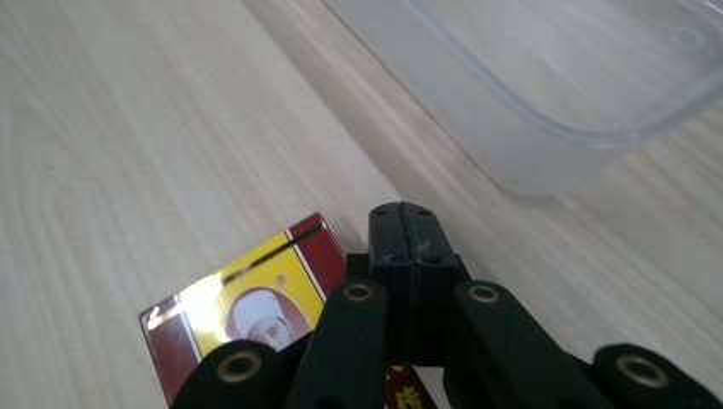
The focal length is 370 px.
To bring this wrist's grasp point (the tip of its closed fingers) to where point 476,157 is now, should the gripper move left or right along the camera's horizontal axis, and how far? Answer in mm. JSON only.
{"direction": "right", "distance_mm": 31}

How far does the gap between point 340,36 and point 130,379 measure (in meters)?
0.156

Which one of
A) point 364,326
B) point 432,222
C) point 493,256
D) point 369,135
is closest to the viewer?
point 364,326

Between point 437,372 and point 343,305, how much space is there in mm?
41

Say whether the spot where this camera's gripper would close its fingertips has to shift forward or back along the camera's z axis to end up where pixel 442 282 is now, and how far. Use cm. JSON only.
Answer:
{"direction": "back", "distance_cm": 3.7}

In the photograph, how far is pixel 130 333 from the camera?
12.5 centimetres

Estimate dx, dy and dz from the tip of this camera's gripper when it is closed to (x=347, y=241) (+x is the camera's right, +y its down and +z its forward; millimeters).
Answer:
(-14, 7, 20)

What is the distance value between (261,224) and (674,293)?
141 millimetres

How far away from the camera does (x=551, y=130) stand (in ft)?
0.284

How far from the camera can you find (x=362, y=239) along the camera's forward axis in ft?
0.434

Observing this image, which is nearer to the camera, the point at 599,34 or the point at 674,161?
the point at 674,161

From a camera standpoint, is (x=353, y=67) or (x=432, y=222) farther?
(x=353, y=67)

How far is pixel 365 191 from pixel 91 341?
108 millimetres

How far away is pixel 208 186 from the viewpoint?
0.144m

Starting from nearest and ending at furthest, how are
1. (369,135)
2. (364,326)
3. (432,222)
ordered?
(364,326), (432,222), (369,135)

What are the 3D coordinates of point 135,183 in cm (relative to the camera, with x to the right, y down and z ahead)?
(-9.0, -0.8, 14.7)

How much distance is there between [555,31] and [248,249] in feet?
0.521

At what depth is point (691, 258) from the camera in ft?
0.404

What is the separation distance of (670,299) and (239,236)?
0.147m

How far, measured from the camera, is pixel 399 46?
0.125m

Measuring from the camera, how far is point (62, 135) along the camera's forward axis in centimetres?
15.8

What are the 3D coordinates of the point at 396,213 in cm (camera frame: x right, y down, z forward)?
(0.9, 0.2, 9.6)

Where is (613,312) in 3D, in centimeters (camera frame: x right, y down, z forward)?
(8.1, 3.5, 11.8)

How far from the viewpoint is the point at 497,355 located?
55mm

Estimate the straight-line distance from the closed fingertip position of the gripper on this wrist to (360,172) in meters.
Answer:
0.036

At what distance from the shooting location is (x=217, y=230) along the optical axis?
0.449 feet
